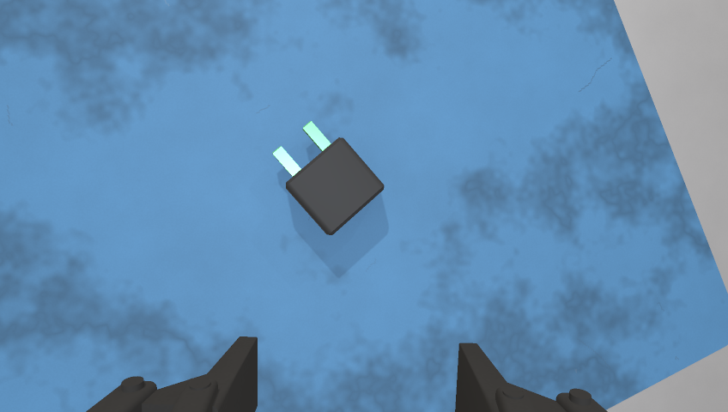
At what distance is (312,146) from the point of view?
0.27 meters

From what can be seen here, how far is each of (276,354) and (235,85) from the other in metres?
0.15

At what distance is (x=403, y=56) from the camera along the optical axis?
0.904ft

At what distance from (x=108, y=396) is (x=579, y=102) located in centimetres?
29.4

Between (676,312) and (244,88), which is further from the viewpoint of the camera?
(676,312)

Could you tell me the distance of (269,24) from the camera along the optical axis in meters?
0.26

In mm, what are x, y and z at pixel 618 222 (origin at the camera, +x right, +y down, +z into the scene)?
(163, 11, 293)

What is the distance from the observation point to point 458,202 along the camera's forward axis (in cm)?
27.7

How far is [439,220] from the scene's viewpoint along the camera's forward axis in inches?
10.81

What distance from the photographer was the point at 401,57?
0.28m

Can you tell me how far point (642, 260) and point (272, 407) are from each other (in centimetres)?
24.6

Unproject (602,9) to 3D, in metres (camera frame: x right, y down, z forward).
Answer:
(0.155, -0.128, 0.297)

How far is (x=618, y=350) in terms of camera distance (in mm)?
289

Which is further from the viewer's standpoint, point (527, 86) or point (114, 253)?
point (527, 86)

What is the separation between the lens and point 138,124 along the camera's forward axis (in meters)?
0.25
